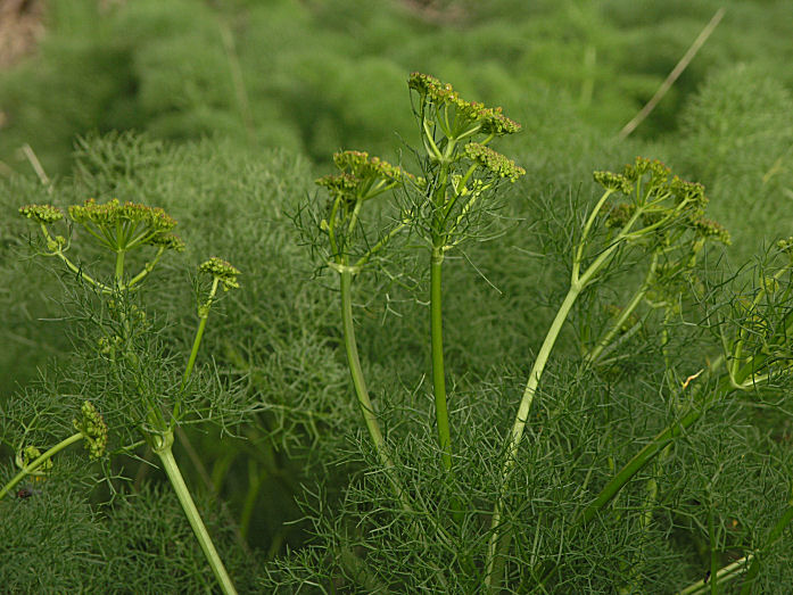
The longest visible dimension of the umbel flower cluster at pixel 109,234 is 9.8 centimetres.
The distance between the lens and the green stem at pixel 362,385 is 77.6 centimetres.
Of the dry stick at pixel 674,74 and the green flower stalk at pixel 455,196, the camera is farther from the dry stick.
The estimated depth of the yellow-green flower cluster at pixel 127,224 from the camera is 78.4 centimetres.
